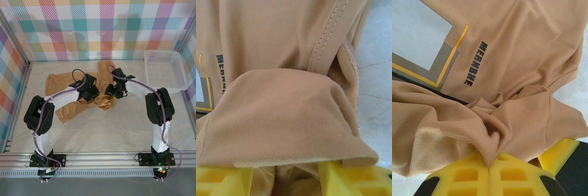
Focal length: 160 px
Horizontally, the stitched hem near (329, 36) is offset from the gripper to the right.
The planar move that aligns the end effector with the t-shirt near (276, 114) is 0.2 inches to the left and 1.3 inches up.
